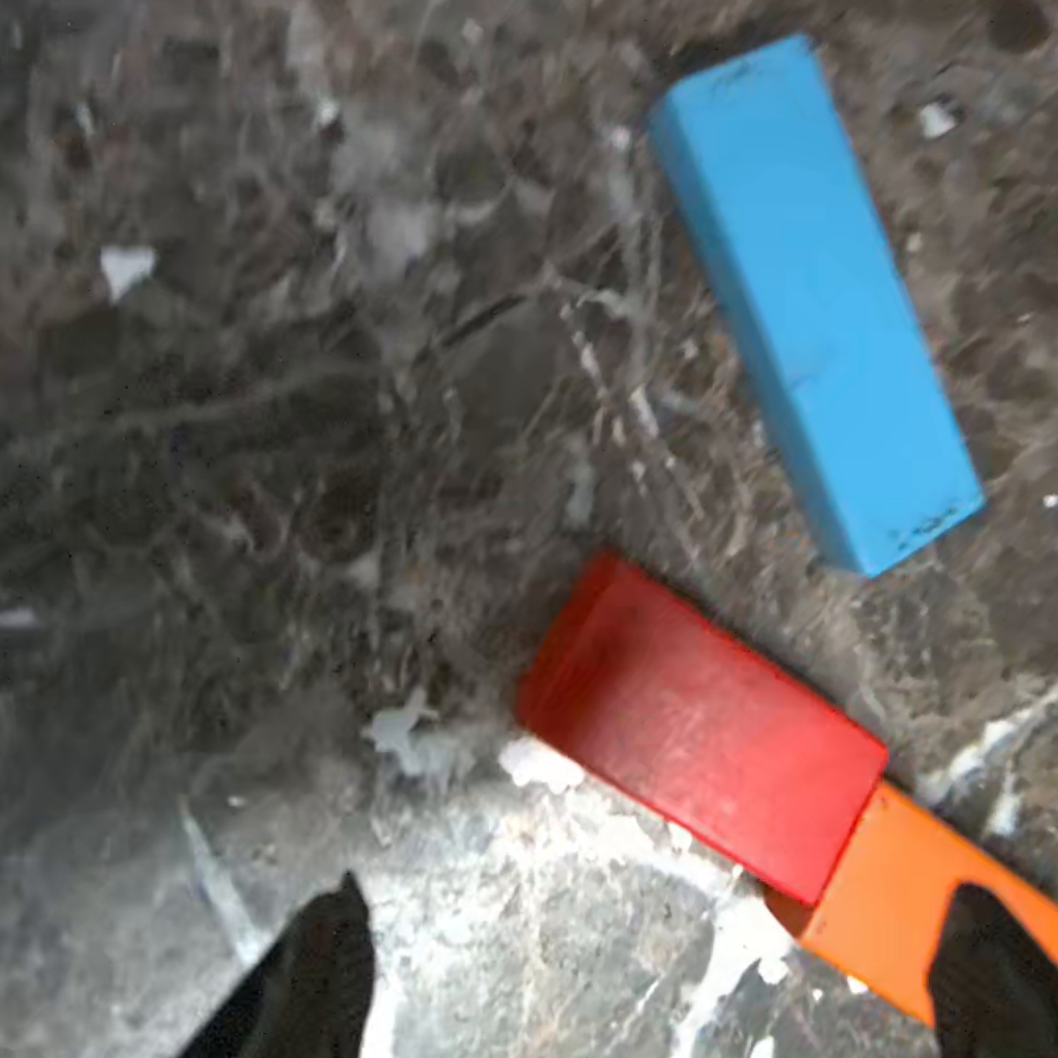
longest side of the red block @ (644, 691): 0.062 meters
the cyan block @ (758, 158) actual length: 0.086 meters
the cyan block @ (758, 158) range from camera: 0.151 meters
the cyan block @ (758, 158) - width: 0.031 meters
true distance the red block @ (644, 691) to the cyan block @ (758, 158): 0.085 meters
